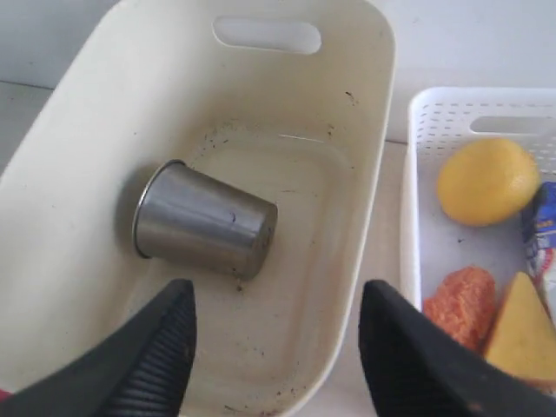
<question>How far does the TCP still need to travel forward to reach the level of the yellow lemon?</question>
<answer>16.3 cm</answer>
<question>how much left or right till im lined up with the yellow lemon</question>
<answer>right 13.9 cm</answer>
